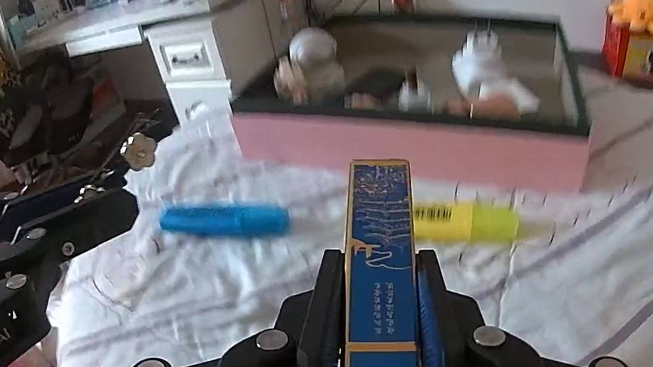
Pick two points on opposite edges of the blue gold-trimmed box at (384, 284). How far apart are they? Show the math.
Real size ≈ 1.8 cm
Opposite edges: (345, 284), (416, 284)
Size in the image = 416 - 345 = 71 px
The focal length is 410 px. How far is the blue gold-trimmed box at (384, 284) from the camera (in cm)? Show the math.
Depth = focal length · real size / size in the image = 410 · 1.8 / 71 = 10.4 cm
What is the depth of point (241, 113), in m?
0.323
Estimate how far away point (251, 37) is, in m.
1.176
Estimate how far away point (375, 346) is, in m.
0.086
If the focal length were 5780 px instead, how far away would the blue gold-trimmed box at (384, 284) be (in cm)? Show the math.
Depth = focal length · real size / size in the image = 5780 · 1.8 / 71 = 146.5 cm
